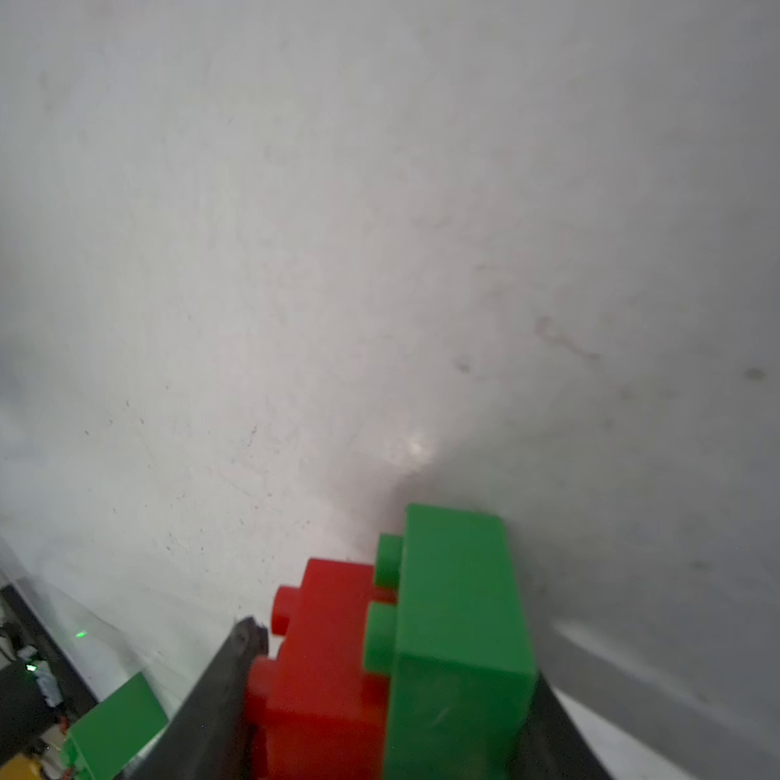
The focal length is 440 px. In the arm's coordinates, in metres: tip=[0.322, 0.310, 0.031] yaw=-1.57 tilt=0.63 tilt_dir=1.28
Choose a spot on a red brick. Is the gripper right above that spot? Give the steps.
Red brick: at (324, 675)
Spot straight below the gripper: (373, 640)
Offset right in the image ≈ 0.006 m, after correcting for the viewing angle (in raw pixels, the point is left of the landing spot)
Offset up in the image ≈ 0.016 m, after correcting for the viewing angle (in raw pixels, the point is below the landing spot)
Image right, in the arm's axes = (cos(yaw), sin(yaw)) = (cos(-1.57), sin(-1.57)) = (0.001, -1.000)
Image up, in the arm's axes = (-sin(yaw), cos(yaw)) = (1.000, 0.001)
Move = offset right * image right + offset up * image up = 0.006 * (0.001, -1.000) + 0.016 * (1.000, 0.001) = (0.016, -0.006) m
Goal = tip + move = (0.322, 0.310) + (0.016, -0.006) = (0.338, 0.304) m
Distance to move = sqrt(0.016^2 + (-0.006)^2) = 0.017 m
Lined up (within 0.02 m)? 0.017 < 0.02, so yes
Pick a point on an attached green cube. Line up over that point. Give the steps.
Attached green cube: at (459, 642)
Spot straight below the gripper: (373, 640)
Offset right in the image ≈ 0.025 m
Offset up in the image ≈ 0.028 m
Image right, in the arm's axes = (cos(yaw), sin(yaw)) = (cos(-1.57), sin(-1.57)) = (0.001, -1.000)
Image up, in the arm's axes = (-sin(yaw), cos(yaw)) = (1.000, 0.001)
Move = offset right * image right + offset up * image up = 0.025 * (0.001, -1.000) + 0.028 * (1.000, 0.001) = (0.028, -0.025) m
Goal = tip + move = (0.322, 0.310) + (0.028, -0.025) = (0.350, 0.285) m
Distance to move = sqrt(0.028^2 + (-0.025)^2) = 0.038 m
Lined up before moving (within 0.02 m)? 0.038 >= 0.02, so no
